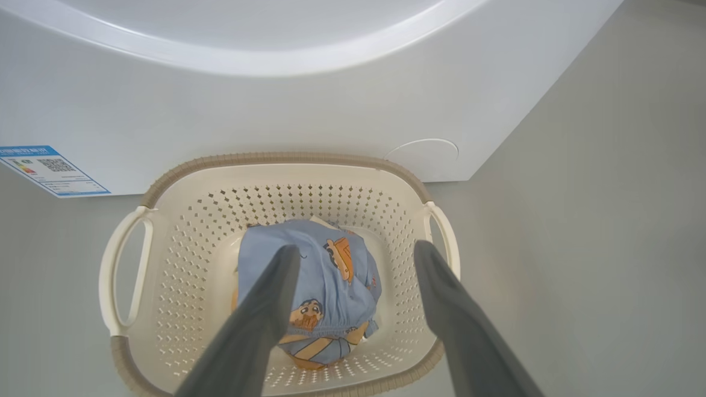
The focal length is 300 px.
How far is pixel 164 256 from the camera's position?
0.300 m

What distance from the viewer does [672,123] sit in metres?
0.652

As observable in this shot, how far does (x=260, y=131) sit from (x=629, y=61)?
0.976 metres

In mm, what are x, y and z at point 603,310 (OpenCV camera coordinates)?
(383, 170, 418)

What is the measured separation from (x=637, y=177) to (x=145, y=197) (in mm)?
808

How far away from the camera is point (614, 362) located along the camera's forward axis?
38.2 cm

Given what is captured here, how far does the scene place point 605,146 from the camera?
586 mm

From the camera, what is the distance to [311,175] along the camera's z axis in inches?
13.75

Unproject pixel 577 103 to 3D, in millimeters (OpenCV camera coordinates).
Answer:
(498, -211, 640)

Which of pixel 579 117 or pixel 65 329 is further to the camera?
pixel 579 117

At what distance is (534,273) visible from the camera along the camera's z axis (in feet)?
1.434

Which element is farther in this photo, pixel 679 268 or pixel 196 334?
pixel 679 268

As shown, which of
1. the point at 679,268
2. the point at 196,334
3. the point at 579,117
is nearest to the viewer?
the point at 196,334

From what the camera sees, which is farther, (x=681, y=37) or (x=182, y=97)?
(x=681, y=37)

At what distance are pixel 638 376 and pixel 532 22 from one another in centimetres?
49.1

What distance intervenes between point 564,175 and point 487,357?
0.605 m

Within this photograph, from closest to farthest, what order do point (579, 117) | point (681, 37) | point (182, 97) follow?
point (182, 97), point (579, 117), point (681, 37)

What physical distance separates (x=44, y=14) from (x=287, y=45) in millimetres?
164

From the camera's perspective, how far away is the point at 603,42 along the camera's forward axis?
0.776 m

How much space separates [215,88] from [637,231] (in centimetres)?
68.4

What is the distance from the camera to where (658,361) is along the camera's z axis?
387 millimetres

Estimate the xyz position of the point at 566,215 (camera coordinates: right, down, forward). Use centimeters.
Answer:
(37.0, 3.0, 49.3)

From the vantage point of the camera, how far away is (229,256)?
399mm
